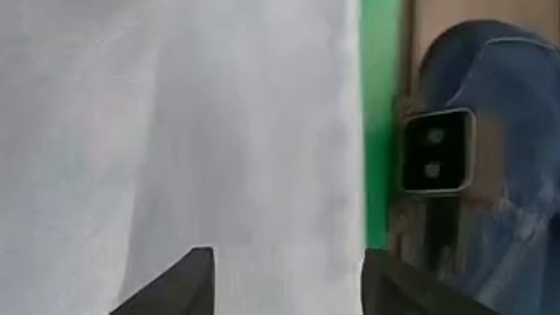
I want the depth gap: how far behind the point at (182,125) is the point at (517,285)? Approx. 33.6 centimeters
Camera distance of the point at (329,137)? Approx. 25.5 centimeters
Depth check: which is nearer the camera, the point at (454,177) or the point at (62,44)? The point at (62,44)
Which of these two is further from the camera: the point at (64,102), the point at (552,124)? The point at (552,124)
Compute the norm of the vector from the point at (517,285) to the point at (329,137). Approx. 38.6 centimeters
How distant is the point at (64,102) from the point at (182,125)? Approx. 4.8 centimeters
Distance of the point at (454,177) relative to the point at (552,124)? Approx. 31.5 centimeters
